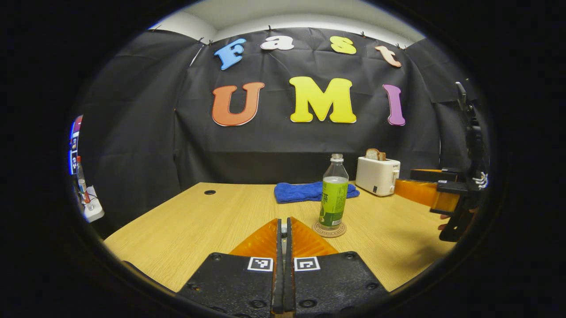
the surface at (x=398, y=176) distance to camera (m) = 0.418
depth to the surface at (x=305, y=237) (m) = 0.101
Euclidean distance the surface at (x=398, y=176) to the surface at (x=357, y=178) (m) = 0.212
